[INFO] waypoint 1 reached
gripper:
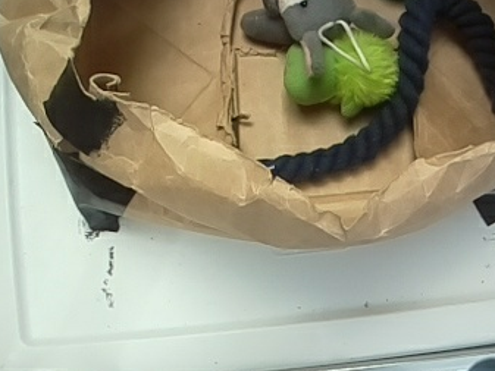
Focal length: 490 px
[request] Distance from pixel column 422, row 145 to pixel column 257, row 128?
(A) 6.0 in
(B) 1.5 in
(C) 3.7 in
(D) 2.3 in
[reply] C
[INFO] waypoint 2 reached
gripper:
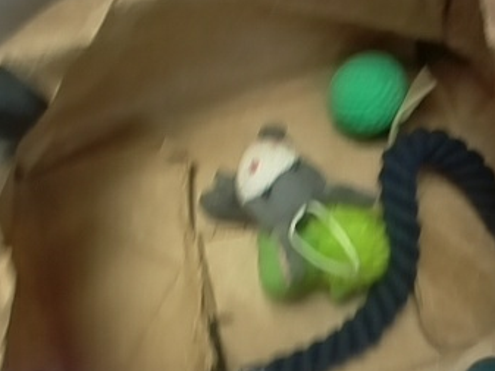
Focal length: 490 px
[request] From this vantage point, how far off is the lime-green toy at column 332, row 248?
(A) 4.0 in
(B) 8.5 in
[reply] B
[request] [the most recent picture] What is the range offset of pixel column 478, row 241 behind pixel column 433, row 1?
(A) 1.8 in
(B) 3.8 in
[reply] A
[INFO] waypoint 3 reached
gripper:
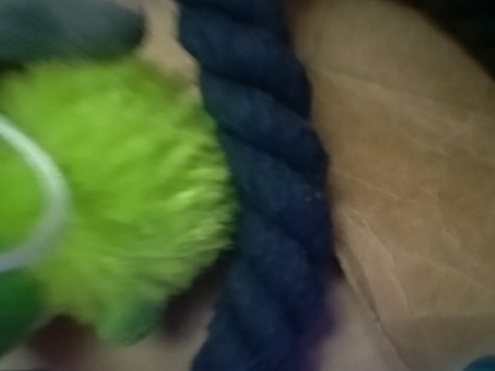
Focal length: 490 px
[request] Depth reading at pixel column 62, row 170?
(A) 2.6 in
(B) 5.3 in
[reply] A
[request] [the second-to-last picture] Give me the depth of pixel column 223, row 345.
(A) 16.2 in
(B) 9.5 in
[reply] B
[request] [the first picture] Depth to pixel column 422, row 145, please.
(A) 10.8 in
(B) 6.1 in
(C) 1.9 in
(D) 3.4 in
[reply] A
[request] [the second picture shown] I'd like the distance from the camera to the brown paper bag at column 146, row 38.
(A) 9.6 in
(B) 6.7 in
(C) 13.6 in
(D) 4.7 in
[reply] A
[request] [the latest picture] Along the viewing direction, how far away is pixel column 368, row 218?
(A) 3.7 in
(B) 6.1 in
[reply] A
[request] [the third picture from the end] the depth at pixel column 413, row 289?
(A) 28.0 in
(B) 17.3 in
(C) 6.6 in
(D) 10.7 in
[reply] D
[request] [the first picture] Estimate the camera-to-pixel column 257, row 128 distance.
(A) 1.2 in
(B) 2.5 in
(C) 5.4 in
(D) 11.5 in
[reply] D
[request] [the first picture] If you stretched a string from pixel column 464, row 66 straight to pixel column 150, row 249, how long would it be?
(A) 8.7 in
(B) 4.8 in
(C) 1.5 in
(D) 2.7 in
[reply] A
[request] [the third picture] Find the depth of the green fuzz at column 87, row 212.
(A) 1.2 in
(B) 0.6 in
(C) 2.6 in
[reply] C
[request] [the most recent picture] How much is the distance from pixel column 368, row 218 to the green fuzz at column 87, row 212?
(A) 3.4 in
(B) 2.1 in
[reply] B
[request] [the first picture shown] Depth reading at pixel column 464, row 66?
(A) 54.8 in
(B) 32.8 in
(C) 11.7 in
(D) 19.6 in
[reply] C
